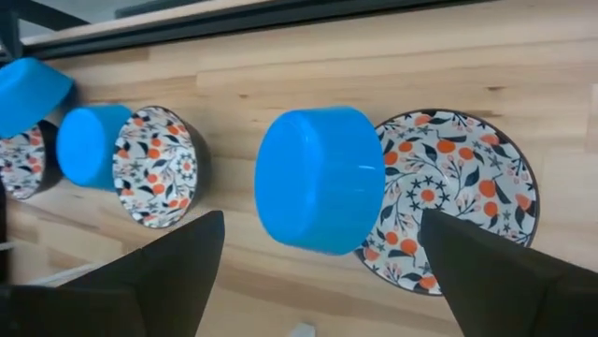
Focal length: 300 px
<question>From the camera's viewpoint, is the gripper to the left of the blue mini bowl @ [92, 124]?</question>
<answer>No.</answer>
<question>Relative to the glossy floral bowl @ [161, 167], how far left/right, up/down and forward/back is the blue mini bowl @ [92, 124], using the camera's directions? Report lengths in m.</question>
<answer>Left by 0.086 m, up by 0.050 m, forward by 0.008 m.</answer>
